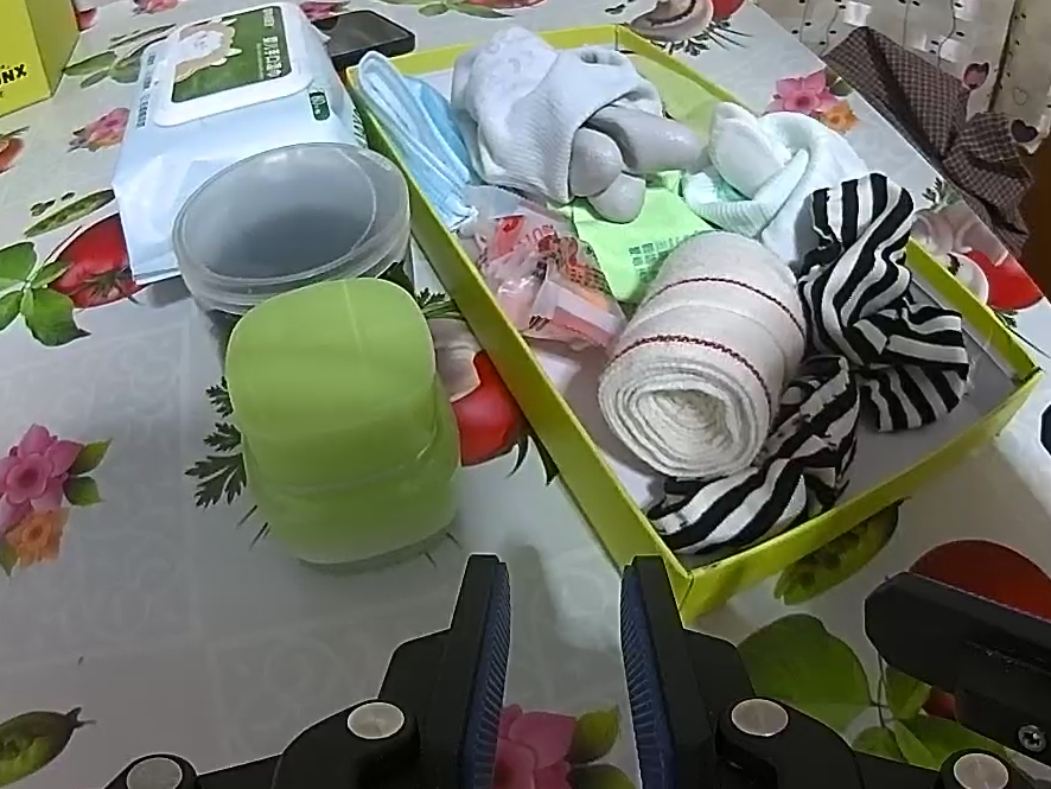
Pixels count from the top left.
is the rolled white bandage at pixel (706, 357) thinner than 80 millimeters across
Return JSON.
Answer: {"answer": true}
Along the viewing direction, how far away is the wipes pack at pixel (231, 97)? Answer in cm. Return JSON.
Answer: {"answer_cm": 23.1}
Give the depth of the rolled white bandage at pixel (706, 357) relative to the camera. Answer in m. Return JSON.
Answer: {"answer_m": 0.170}
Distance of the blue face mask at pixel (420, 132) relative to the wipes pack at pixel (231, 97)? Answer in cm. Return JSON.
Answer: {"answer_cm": 7.6}
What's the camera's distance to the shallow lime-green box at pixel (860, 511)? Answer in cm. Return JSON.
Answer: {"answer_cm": 18.4}
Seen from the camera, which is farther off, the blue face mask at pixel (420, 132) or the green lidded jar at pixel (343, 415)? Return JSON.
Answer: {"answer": "blue face mask"}
